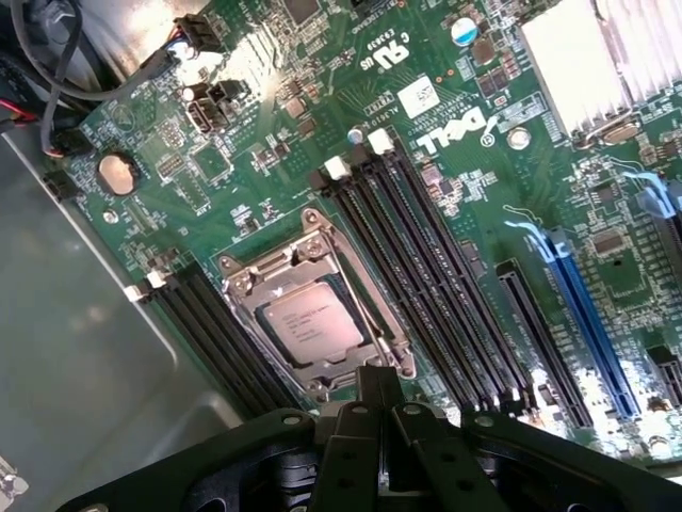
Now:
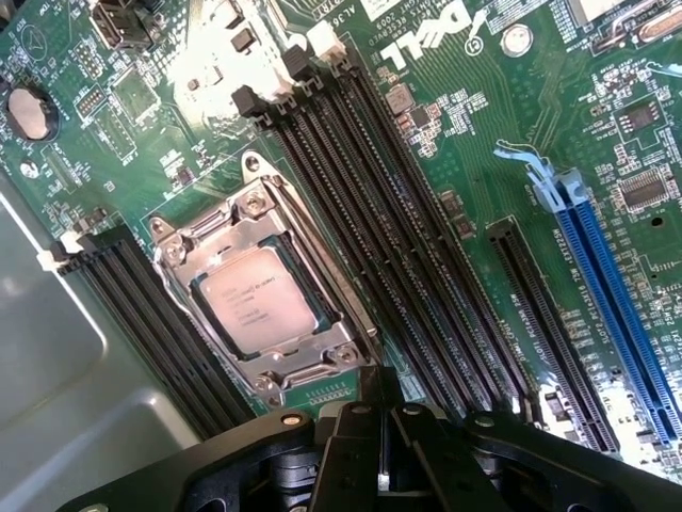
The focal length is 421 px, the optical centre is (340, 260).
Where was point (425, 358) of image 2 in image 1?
[446, 362]
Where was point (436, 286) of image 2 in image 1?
[456, 309]
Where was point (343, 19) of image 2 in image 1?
[388, 116]
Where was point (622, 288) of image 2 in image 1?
[593, 310]
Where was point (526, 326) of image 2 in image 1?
[524, 337]
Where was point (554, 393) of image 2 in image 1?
[545, 385]
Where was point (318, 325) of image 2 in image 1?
[362, 340]
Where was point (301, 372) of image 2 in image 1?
[346, 376]
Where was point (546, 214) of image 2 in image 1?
[539, 258]
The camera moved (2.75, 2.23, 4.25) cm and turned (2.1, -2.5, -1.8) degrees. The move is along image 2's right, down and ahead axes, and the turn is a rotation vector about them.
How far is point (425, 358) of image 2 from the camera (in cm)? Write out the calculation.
Same point in image 1: (446, 362)
Lens distortion: small
With the camera's turn undone = (446, 362) rotated by (-2.1, 2.5, 1.8) degrees = (463, 383)
Shift in x = 463 - 425 = 38 px
Pixels from centre = 463 - 340 = 123 px
Depth = (focal length * move right - pixels from centre * move ahead) / shift = (421 * 2.75 - 123 * 4.25) / 38 = (1157.75 - 522.75) / 38 = 635 / 38 = 16.7 cm
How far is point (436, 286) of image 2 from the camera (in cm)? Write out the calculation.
Same point in image 1: (456, 309)
Lens distortion: small
With the camera's turn undone = (456, 309) rotated by (-2.1, 2.5, 1.8) degrees = (475, 329)
Shift in y = 329 - 286 = 43 px
Pixels from centre = 329 - 260 = 69 px
Depth = (focal length * move down - pixels from centre * move ahead) / shift = (421 * 2.23 - 69 * 4.25) / 43 = (938.83 - 293.25) / 43 = 645.58 / 43 = 15.0 cm
